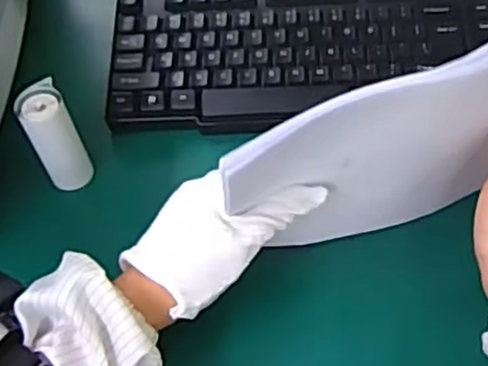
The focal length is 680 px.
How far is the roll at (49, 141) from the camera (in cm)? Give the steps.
Edges: (29, 86), (80, 189)
Physical size ~ 8.7 cm
Apparent size = sqrt((80 - 29)**2 + (189 - 86)**2) = 115 px
Depth = focal length * physical size / apparent size = 680 * 8.7 / 115 = 51.4 cm
